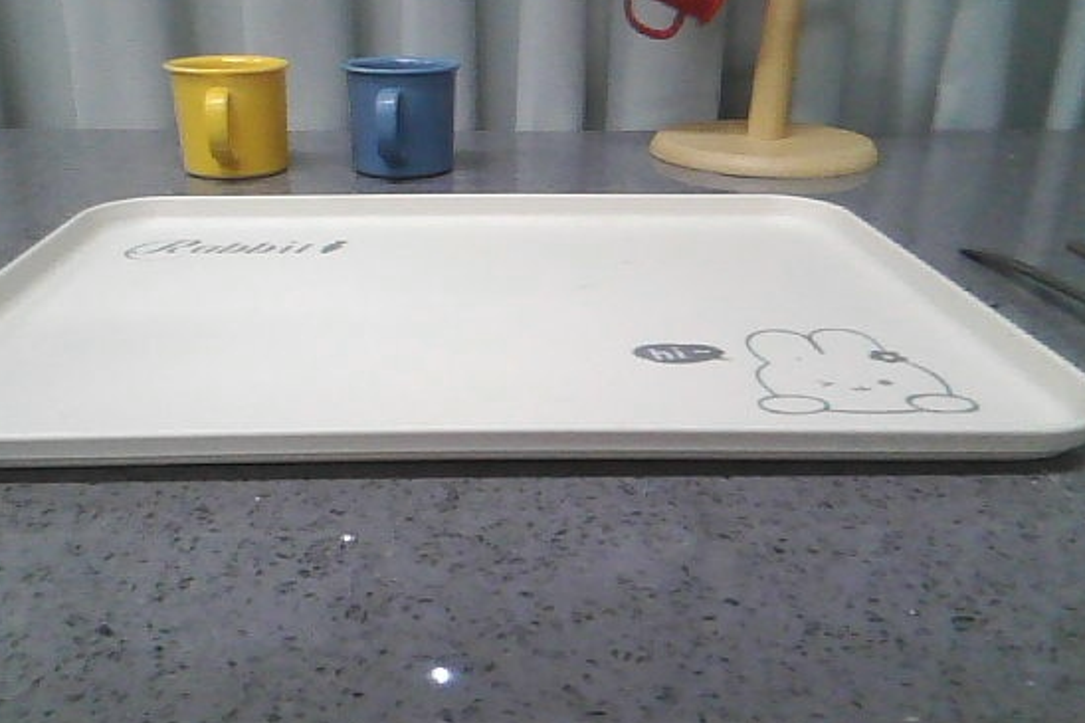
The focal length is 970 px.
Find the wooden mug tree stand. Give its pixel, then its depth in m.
(769, 143), 0.667 m
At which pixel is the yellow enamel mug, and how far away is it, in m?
(234, 109), 0.590 m
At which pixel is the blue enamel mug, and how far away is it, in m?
(402, 107), 0.593 m
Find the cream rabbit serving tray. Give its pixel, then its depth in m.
(921, 357), 0.347 m
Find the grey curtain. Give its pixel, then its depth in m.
(921, 20), 0.811 m
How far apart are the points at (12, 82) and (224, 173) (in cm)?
34.3
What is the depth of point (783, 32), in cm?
64.4
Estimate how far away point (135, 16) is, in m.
0.746
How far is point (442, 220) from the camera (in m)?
0.508
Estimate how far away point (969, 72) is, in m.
0.757
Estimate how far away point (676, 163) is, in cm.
65.1
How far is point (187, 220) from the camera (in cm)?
50.3
